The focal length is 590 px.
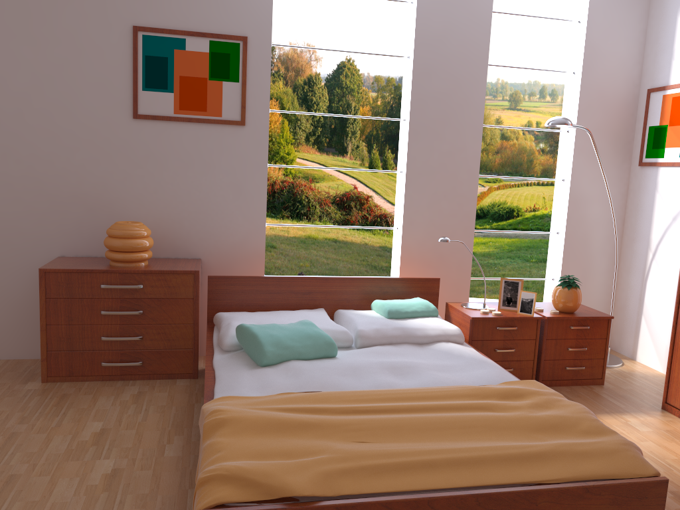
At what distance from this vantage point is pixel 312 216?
19.2 ft

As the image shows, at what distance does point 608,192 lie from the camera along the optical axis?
3.88m

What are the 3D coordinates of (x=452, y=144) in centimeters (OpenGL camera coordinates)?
(74, 72, -385)

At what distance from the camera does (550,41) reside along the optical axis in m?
5.68

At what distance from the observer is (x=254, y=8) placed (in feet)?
11.4

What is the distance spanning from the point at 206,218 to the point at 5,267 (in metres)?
1.17

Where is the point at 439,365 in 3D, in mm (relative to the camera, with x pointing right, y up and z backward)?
(473, -527, -2807)

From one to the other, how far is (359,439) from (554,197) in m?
2.93

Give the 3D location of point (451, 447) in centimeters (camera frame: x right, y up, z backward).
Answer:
(36, -62, -189)

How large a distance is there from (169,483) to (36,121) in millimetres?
2222

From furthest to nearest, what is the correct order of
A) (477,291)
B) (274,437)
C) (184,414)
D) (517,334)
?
1. (477,291)
2. (517,334)
3. (184,414)
4. (274,437)

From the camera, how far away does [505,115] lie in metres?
5.82

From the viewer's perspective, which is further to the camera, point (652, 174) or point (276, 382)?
point (652, 174)

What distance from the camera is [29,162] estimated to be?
3.35 metres

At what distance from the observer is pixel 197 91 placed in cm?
347

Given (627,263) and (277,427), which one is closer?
(277,427)

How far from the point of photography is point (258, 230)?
367 cm

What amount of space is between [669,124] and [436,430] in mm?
2902

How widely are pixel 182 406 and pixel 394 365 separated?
1.09 meters

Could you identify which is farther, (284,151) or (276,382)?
(284,151)

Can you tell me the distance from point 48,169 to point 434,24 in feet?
8.14

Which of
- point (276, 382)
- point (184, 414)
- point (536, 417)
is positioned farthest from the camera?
point (184, 414)

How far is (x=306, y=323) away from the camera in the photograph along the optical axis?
116 inches
